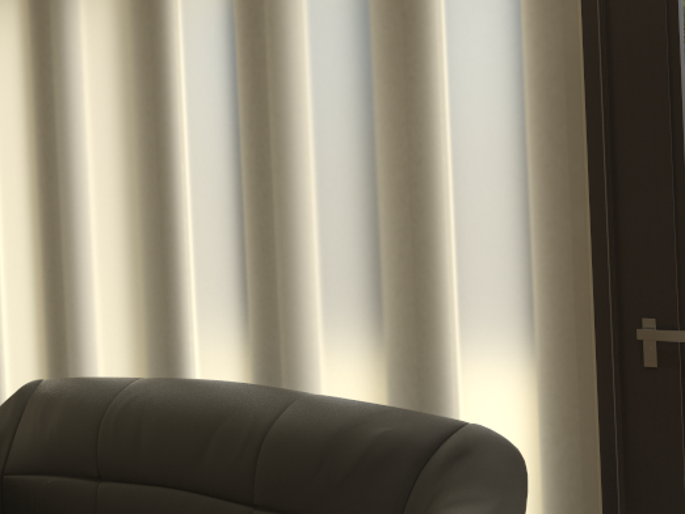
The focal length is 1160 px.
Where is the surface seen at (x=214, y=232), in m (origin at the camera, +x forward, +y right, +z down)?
(4.02, -0.44, -0.08)

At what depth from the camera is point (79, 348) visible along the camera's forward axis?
14.8 feet

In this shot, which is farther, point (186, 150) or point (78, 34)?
point (78, 34)

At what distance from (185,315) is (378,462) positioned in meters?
1.21

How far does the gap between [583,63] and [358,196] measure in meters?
0.85

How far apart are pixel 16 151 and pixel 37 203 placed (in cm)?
24

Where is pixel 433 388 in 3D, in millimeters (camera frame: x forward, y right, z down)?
(3496, 274, 394)

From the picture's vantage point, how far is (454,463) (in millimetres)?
3098

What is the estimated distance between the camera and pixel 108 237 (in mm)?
4363

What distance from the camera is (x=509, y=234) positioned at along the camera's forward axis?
10.8 feet

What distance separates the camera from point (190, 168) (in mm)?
4064

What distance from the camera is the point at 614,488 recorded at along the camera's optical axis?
10.4 ft

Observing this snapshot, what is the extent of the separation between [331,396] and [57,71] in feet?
6.00

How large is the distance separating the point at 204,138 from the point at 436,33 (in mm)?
1009

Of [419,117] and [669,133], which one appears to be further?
[419,117]

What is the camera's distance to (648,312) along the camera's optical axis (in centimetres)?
309

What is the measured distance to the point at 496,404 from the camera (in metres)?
3.36

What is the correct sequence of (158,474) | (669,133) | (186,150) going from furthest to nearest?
(186,150)
(158,474)
(669,133)

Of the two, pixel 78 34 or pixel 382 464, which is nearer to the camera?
pixel 382 464

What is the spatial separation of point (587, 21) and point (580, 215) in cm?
53

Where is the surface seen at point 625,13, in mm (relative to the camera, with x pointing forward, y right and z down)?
(3056, 757, -651)

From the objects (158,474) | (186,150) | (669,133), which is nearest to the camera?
(669,133)

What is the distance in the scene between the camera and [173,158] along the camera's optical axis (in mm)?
4115
